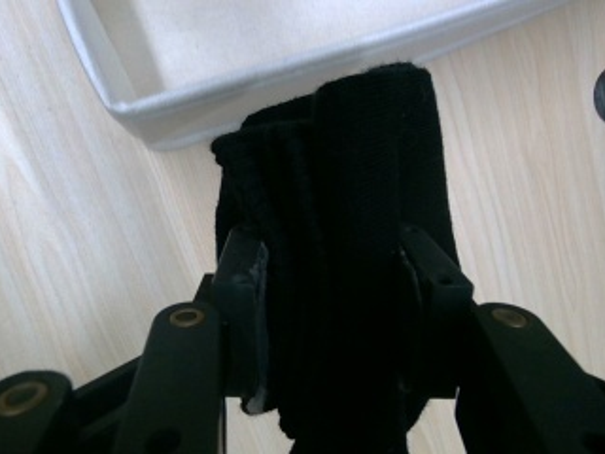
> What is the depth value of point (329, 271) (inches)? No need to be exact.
4 inches
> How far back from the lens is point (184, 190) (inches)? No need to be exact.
10 inches
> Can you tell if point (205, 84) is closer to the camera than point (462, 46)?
yes
